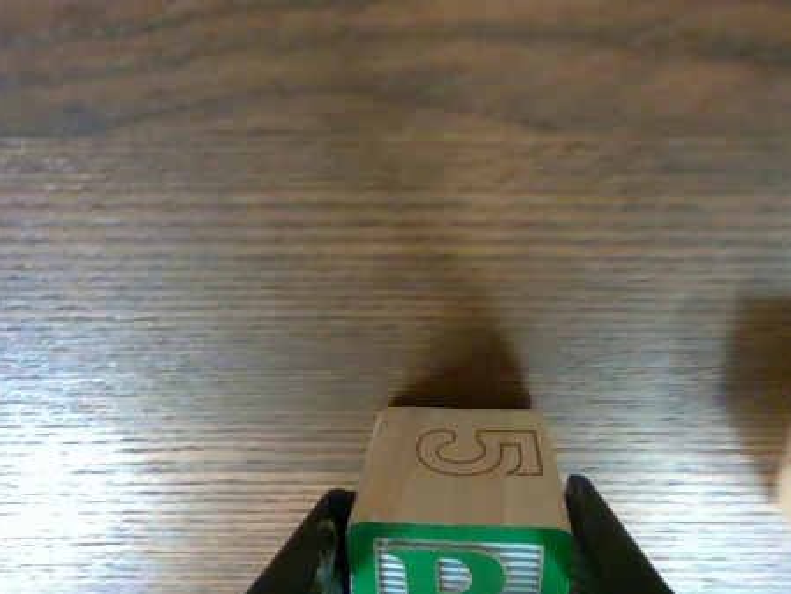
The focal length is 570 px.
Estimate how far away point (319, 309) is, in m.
0.100
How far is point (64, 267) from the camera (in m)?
0.097
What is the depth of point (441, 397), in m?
0.106
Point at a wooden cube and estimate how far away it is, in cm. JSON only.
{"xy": [457, 534], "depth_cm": 7.6}
